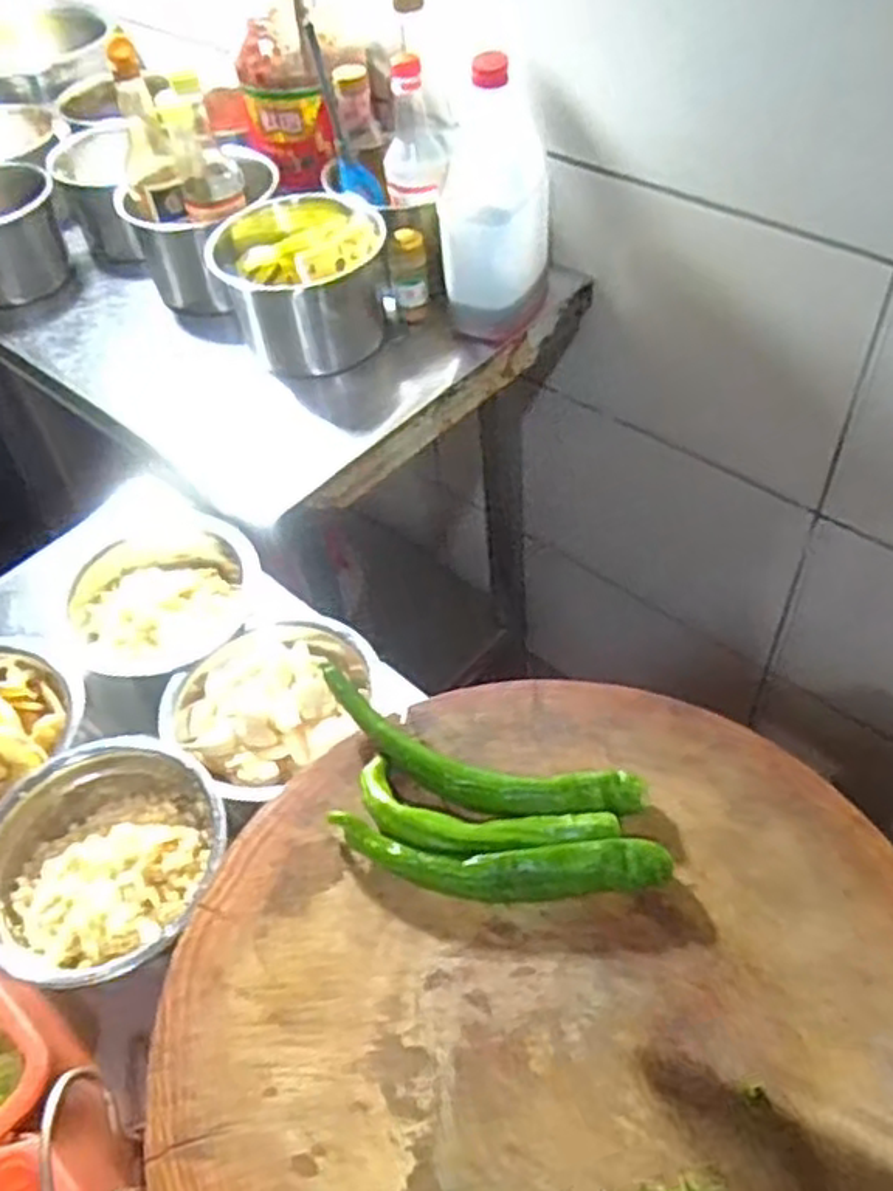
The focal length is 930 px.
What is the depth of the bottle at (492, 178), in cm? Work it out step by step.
Edges: (493, 49), (492, 341)
Real size ≈ 28.8 cm
Apparent size = √((493 − 492)² + (341 − 49)²) = 292 px
Distance = focal length × real size ÷ apparent size = 930 × 28.8 ÷ 292 = 91.7 cm
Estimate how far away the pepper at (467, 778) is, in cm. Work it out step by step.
Edges: (325, 681), (645, 796)
Real size ≈ 19.8 cm
Apparent size = √((645 − 325)² + (796 − 681)²) = 340 px
Distance = focal length × real size ÷ apparent size = 930 × 19.8 ÷ 340 = 54.2 cm
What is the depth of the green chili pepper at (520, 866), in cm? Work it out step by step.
Edges: (346, 846), (672, 875)
Real size ≈ 17.9 cm
Apparent size = √((672 − 346)² + (875 − 846)²) = 327 px
Distance = focal length × real size ÷ apparent size = 930 × 17.9 ÷ 327 = 50.9 cm
